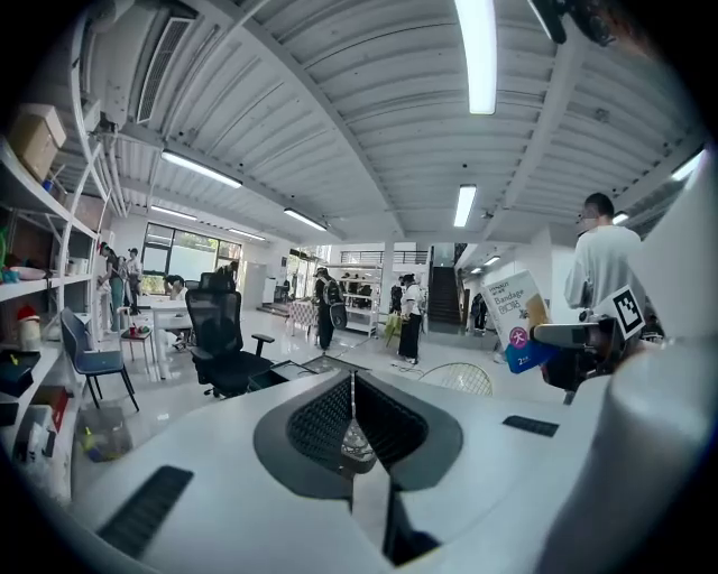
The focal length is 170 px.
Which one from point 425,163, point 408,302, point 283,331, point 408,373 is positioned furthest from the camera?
point 283,331

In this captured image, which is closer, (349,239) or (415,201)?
(415,201)

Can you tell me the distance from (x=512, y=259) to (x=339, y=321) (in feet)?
16.71

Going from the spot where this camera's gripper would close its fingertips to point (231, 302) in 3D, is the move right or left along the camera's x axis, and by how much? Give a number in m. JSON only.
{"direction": "left", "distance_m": 1.109}

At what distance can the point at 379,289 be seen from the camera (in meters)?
4.30

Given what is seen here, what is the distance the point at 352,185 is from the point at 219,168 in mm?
2147

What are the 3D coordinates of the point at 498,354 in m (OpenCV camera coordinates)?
(3.088, 1.470, 2.837)

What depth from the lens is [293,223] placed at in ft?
14.17

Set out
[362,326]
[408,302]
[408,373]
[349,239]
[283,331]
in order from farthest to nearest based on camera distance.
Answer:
[349,239] > [362,326] > [283,331] > [408,302] > [408,373]

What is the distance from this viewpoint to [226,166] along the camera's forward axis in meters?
1.89

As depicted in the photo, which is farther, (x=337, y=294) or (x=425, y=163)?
(x=337, y=294)

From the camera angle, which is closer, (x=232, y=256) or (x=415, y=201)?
(x=415, y=201)

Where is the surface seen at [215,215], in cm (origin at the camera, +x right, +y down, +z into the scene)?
(-338.2, -173.2, 325.2)

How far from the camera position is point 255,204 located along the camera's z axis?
127.97 inches

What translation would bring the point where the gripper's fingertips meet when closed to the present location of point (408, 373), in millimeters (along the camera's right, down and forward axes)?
(783, 1228, 2141)

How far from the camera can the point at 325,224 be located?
3.88m

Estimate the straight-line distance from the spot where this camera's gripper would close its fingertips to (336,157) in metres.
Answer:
2.56

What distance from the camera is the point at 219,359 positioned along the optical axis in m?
1.11

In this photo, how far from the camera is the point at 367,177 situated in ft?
6.68

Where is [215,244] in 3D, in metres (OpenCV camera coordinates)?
(-4.500, -1.356, 4.492)

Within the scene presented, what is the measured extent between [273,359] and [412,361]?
224.8cm

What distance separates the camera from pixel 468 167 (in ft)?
5.54

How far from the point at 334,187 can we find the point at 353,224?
63.07 inches

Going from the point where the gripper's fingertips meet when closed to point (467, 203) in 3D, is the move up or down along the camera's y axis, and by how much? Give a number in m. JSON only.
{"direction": "up", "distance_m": 1.180}

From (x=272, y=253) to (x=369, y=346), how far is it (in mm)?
4157

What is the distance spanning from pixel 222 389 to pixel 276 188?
3165mm

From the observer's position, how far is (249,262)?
16.098ft
